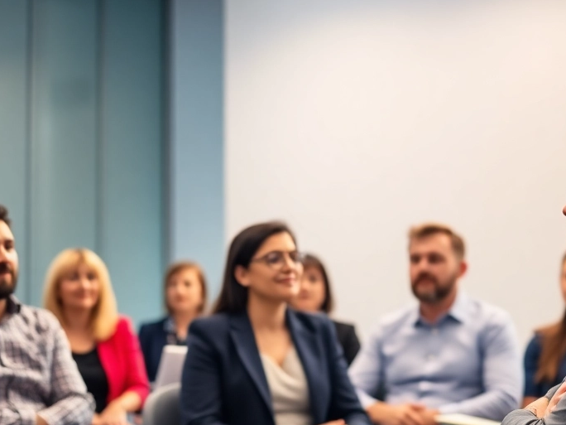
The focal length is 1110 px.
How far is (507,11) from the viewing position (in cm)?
663

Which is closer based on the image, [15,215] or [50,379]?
[50,379]

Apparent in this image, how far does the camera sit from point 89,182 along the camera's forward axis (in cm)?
831

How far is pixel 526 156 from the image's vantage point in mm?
6576

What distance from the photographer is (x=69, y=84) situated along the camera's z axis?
811cm

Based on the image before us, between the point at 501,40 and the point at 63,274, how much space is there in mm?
3083

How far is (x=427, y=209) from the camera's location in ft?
22.5

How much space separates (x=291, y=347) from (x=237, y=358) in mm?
269

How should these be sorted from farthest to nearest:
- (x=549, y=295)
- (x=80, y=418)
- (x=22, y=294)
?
(x=22, y=294) > (x=549, y=295) > (x=80, y=418)

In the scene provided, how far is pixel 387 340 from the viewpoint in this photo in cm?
510

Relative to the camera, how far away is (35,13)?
309 inches

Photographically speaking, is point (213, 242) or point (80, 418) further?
point (213, 242)

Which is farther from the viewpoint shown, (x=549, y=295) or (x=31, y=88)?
(x=31, y=88)

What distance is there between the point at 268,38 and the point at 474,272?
6.84ft

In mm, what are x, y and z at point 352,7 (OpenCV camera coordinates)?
(452, -1326, 7095)

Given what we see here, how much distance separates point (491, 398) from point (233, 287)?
4.11ft

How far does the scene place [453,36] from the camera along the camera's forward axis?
6805 mm

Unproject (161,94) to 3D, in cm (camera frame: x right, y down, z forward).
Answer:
(-98, -95, 895)

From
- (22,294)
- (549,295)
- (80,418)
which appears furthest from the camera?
(22,294)

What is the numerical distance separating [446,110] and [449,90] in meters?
0.12

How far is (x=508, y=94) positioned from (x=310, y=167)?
4.54ft

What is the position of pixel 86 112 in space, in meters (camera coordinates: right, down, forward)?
(-1.47, -0.75, 8.27)

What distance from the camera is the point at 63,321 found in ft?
17.0
